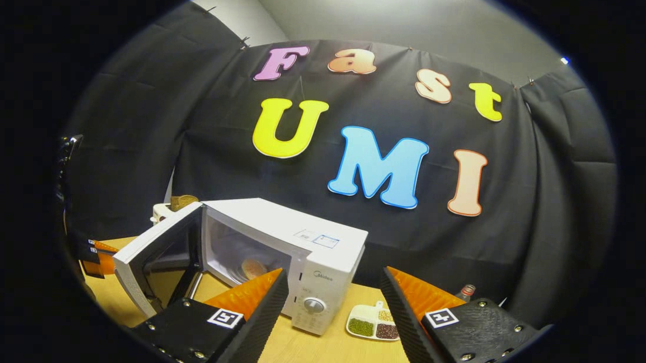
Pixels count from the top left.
[request] Looking at this photo, what's the depth of the microwave near (287, 242), in millimeters?
[reply] 314 mm from the camera.
[request] How much farther than the point at (343, 333) is the point at (398, 84) from the camera, in millimeters?
[reply] 396 mm.
[request] Which is the far one, the point at (254, 123) or the point at (183, 218)?
[reply] the point at (254, 123)
[request] How far do you reckon the point at (343, 333) is from the microwave near (287, 242), in millimeters?
[reply] 292 mm or so.
[request] Compare the depth of the point at (393, 281) and the point at (293, 259); which is closer to the camera?
[reply] Closer: the point at (393, 281)
[request] If I drew a straight line from the point at (254, 123) to the point at (393, 281), how long would it be, in millimeters?
[reply] Straight line: 904 mm.
[request] Can you tell how far the point at (390, 202) is from the camera, in millimeters?
[reply] Approximately 645 mm.
[request] Determine the distance from the point at (183, 218) to the point at (398, 84). Report lengths in millimeters.
[reply] Somewhere around 946 mm.
